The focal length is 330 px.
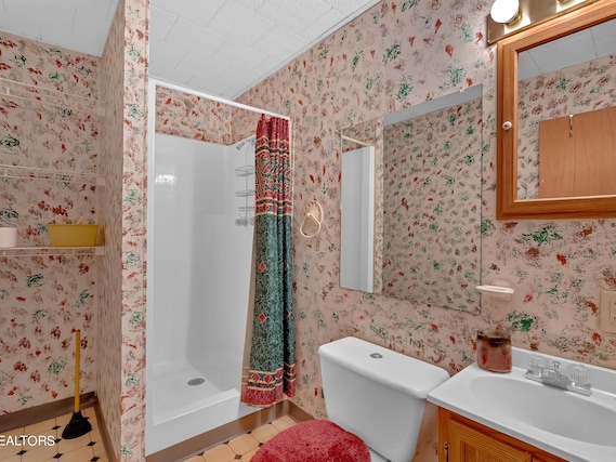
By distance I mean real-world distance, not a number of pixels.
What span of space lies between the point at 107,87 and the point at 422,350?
2221mm

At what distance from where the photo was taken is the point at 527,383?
1.02 m

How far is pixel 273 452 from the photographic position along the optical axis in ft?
3.87

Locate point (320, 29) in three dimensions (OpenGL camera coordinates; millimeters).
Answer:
(72, 1121, -1830)

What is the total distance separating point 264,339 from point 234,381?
26.6 inches

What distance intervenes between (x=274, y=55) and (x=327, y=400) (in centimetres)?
201

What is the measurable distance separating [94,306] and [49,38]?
175 centimetres

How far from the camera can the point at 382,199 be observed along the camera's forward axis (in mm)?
1585

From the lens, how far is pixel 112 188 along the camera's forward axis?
176 centimetres

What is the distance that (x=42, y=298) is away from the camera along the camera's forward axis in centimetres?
209

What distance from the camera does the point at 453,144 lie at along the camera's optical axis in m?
1.32

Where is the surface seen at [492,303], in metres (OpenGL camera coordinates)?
(0.67, -0.26, -1.21)

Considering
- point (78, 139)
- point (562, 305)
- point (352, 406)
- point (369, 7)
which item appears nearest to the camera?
point (562, 305)

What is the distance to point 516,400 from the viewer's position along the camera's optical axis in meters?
1.03

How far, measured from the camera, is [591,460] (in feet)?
2.23

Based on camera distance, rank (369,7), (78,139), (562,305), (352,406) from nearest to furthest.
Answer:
(562,305) → (352,406) → (369,7) → (78,139)

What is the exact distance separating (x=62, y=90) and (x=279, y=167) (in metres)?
1.56

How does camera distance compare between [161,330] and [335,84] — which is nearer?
[335,84]

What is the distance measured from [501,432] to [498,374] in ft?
1.00

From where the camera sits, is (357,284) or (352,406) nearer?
(352,406)

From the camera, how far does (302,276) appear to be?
2049 millimetres

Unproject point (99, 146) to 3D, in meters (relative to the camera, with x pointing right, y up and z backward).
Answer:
(-1.45, 0.59, -2.27)

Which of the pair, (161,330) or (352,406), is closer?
(352,406)
